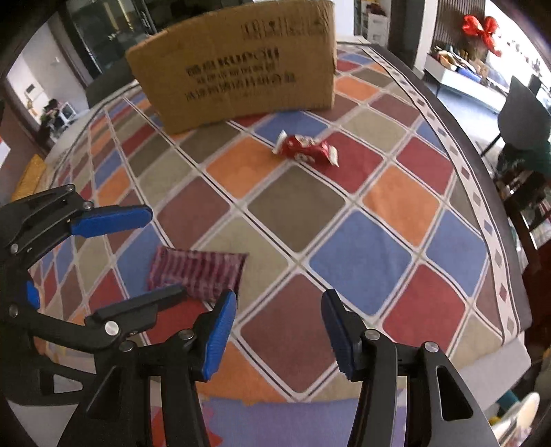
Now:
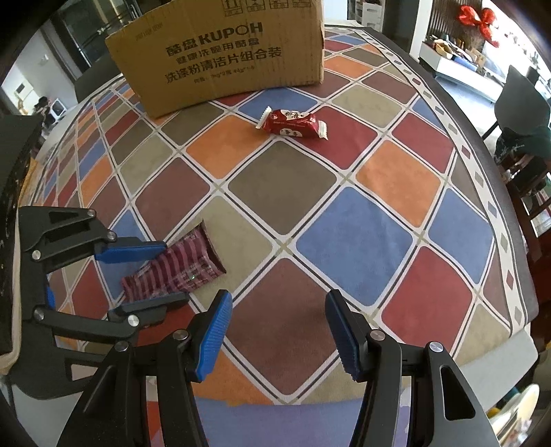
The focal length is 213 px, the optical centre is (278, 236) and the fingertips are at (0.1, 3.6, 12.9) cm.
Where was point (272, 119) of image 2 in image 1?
[288, 145]
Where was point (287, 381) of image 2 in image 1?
[300, 381]
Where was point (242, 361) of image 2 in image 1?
[261, 364]
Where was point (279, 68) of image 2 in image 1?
[293, 92]
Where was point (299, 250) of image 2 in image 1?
[312, 267]
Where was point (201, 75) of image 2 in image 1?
[219, 96]
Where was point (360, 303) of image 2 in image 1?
[363, 312]
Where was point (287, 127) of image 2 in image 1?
[302, 153]
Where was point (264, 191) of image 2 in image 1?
[281, 213]
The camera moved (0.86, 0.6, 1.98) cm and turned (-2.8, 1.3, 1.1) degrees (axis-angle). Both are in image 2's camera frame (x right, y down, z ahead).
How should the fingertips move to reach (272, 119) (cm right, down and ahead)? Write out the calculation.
In image 1: (288, 145)
Lens distortion: too large to triangulate
Depth by eye ≈ 16.7 cm
Right of the camera ≈ -0.5 cm
Down from the camera ≈ -10.4 cm
From the fingertips = (right, down, depth) - fingertips = (-0.5, -10.4, 16.7) - (0.1, 3.6, 12.9) = (-0.6, -14.0, 3.8) cm
If I closed now, would that point be between the fingertips? no
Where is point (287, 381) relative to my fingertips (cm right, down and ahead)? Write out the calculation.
In image 1: (300, 381)
Lens distortion: too large to triangulate
Depth by eye ≈ 11.0 cm
Right of the camera ≈ 0.5 cm
Down from the camera ≈ 9.0 cm
From the fingertips = (right, down, depth) - fingertips = (0.5, 9.0, 11.0) - (0.1, 3.6, 12.9) = (0.4, 5.4, -1.9) cm
If I closed now, would that point be between the fingertips? no
